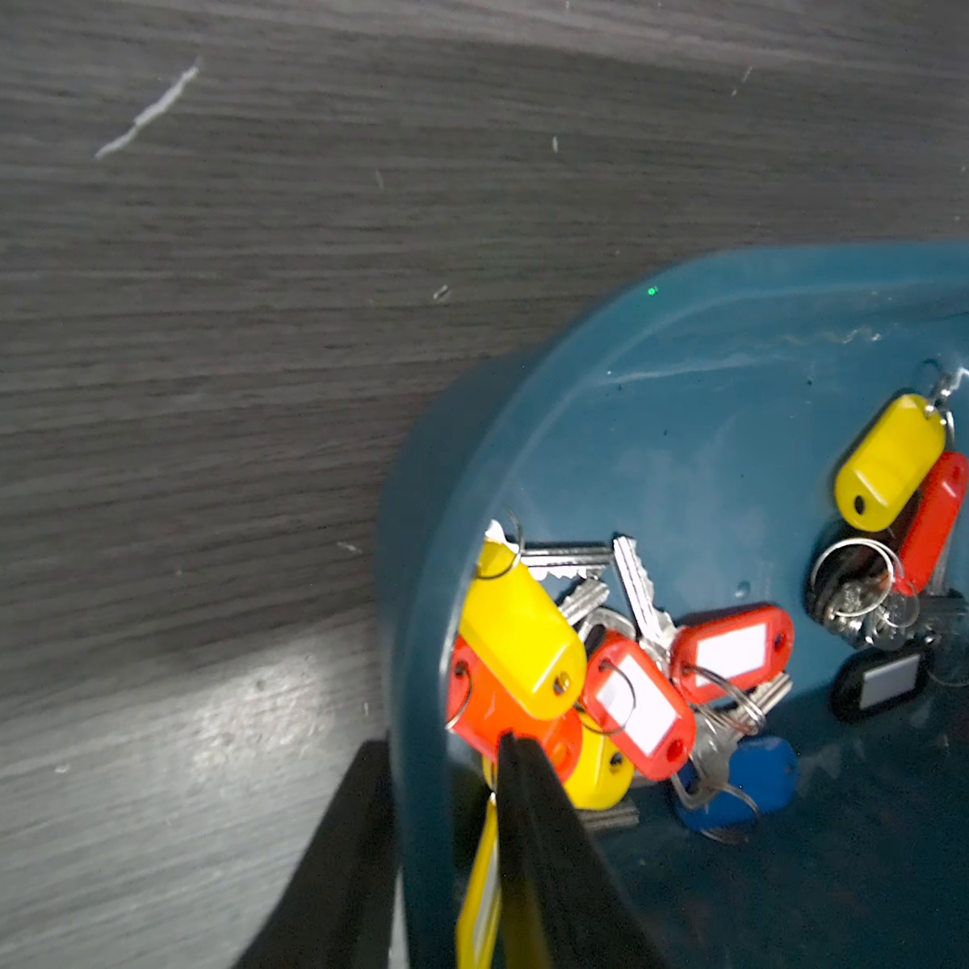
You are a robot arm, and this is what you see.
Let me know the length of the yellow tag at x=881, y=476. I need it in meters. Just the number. 0.040
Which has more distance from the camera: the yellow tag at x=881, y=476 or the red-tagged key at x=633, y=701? yellow tag
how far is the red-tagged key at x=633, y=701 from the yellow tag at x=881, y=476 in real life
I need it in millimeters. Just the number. 98
